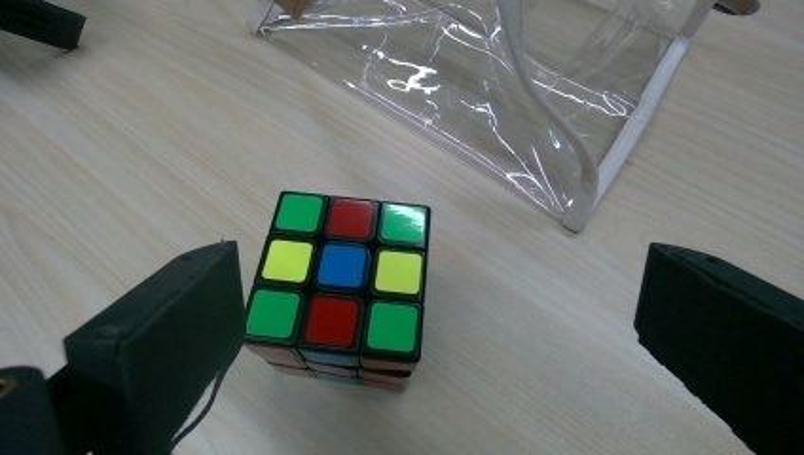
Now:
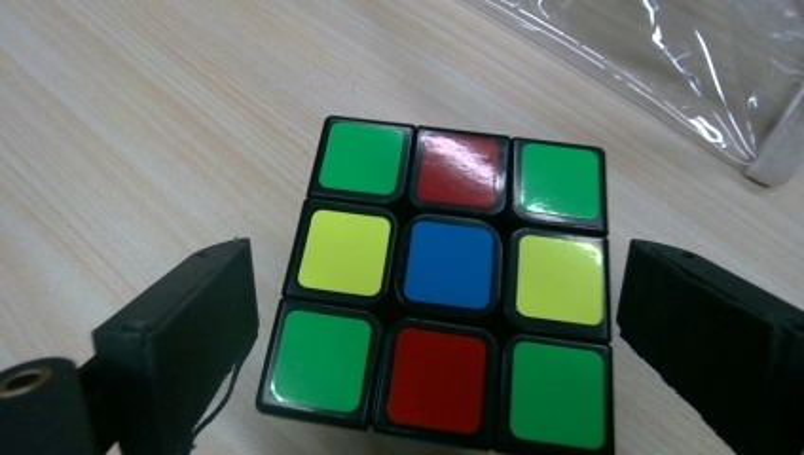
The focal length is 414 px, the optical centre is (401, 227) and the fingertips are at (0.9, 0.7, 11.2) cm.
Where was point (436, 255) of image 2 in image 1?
[336, 261]
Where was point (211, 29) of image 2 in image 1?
[208, 131]
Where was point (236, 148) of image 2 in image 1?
[223, 211]
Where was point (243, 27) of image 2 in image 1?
[231, 130]
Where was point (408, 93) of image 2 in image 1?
[343, 174]
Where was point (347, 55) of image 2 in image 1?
[303, 149]
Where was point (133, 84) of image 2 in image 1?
[151, 168]
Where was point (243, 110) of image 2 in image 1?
[229, 186]
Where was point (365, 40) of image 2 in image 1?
[315, 139]
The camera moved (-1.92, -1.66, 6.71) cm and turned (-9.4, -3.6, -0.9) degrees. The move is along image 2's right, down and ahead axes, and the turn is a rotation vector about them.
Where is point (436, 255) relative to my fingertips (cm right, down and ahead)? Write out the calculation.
In image 1: (336, 261)
Lens distortion: small
Without the rotation = (336, 261) rotated by (9.4, 3.6, 0.9) degrees = (362, 192)
Parallax in x = 362 - 436 = -74 px
Pixels from centre = 362 - 401 = -39 px
Depth = (focal length * move right - pixels from centre * move ahead) / parallax = (414 * (-1.92) - (-39) * 6.71) / (-74) = (-794.88 - (-261.69)) / (-74) = -533.19 / (-74) = 7.2 cm
Right of the camera = (x - centre x) * depth / focal length = (436 - 401) * 7.2 / 414 = 0.6 cm
Down from the camera = (y - centre y) * depth / focal length = (255 - 227) * 7.2 / 414 = 0.5 cm
Offset = (right, down, depth) - fingertips = (0.6, 0.5, 7.2) - (0.9, 0.7, 11.2) = (-0.3, -0.2, -4.0) cm
Would the fingertips close on that exact spot? maybe
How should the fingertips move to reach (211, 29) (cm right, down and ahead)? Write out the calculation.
In image 1: (208, 131)
Lens distortion: small
Without the rotation = (208, 131) rotated by (9.4, 3.6, 0.9) degrees = (232, 57)
Parallax in y = 57 - 29 = 28 px
Pixels from centre = 57 - 227 = -170 px
Depth = (focal length * move down - pixels from centre * move ahead) / parallax = (414 * (-1.66) - (-170) * 6.71) / 28 = (-687.24 - (-1140.7)) / 28 = 453.46 / 28 = 16.2 cm
Right of the camera = (x - centre x) * depth / focal length = (211 - 401) * 16.2 / 414 = -7.4 cm
Down from the camera = (y - centre y) * depth / focal length = (29 - 227) * 16.2 / 414 = -7.7 cm
Offset = (right, down, depth) - fingertips = (-7.4, -7.7, 16.2) - (0.9, 0.7, 11.2) = (-8.3, -8.4, 5.0) cm
Would the fingertips close on that exact spot? no
